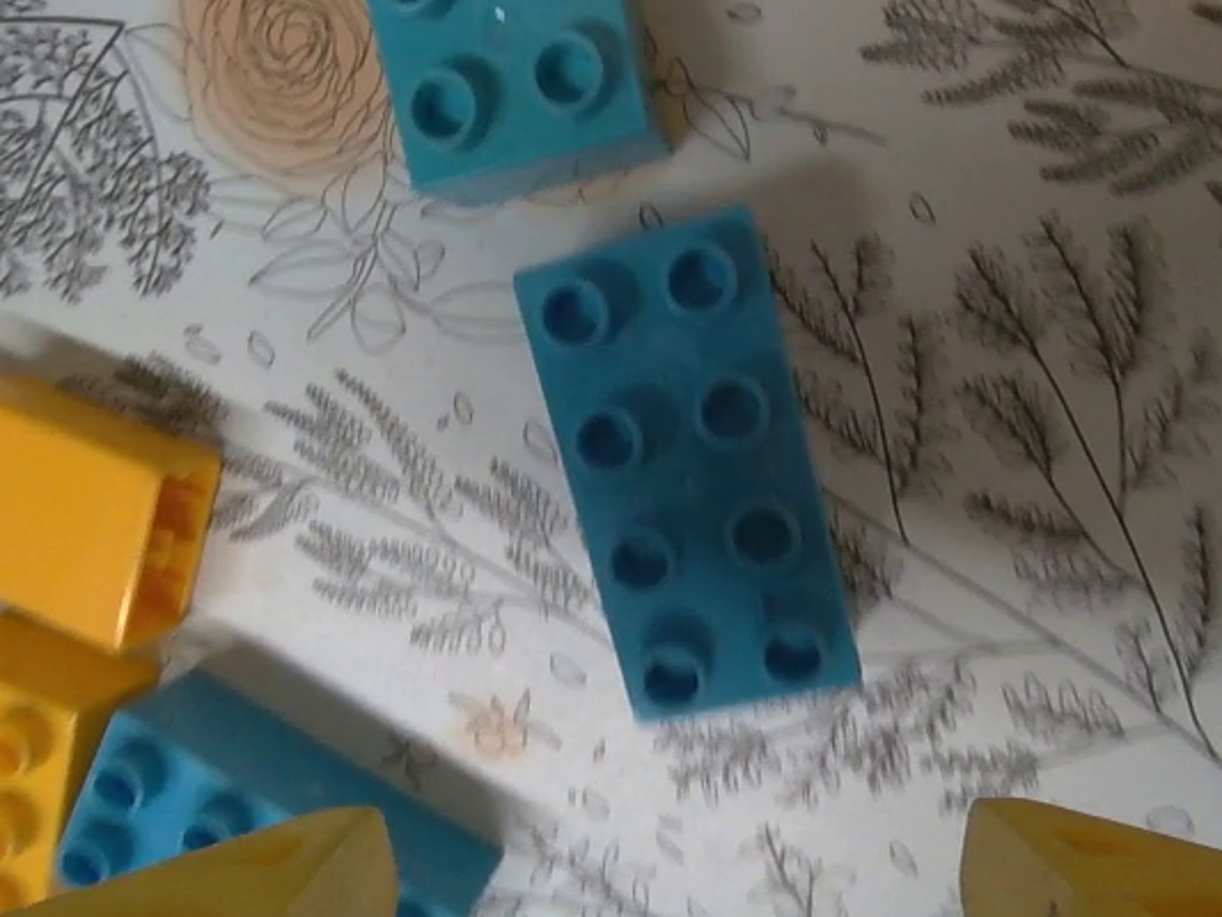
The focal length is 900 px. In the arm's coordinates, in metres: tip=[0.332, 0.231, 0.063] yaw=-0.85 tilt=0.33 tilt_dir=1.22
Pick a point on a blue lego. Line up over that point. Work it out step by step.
Blue lego: at (652, 326)
Spot straight below the gripper: (708, 736)
Offset right in the image: about -0.007 m
Offset up in the image: about 0.054 m
Image right, in the arm's axes = (cos(yaw), sin(yaw)) = (cos(-0.85), sin(-0.85)) = (0.660, -0.751)
Image up, in the arm's axes = (-sin(yaw), cos(yaw)) = (0.751, 0.660)
Move = offset right * image right + offset up * image up = -0.007 * (0.660, -0.751) + 0.054 * (0.751, 0.660) = (0.036, 0.041) m
Goal = tip + move = (0.332, 0.231) + (0.036, 0.041) = (0.368, 0.272) m
Length of the move = sqrt(0.036^2 + 0.041^2) = 0.055 m
Lined up already (within 0.02 m)? 0.055 >= 0.02, so no
